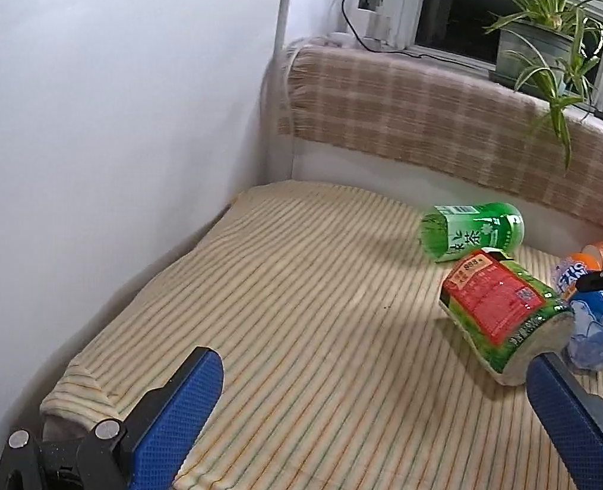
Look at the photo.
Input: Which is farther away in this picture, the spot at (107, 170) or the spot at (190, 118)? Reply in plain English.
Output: Measured from the camera, the farther of the spot at (107, 170) and the spot at (190, 118) is the spot at (190, 118).
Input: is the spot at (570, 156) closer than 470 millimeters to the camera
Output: yes
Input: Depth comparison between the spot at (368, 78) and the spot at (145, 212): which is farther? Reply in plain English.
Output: Of the pair the spot at (368, 78) and the spot at (145, 212), the one farther out is the spot at (368, 78).
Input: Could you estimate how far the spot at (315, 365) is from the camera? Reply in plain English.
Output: In camera coordinates, the spot at (315, 365) has a depth of 269 millimeters.
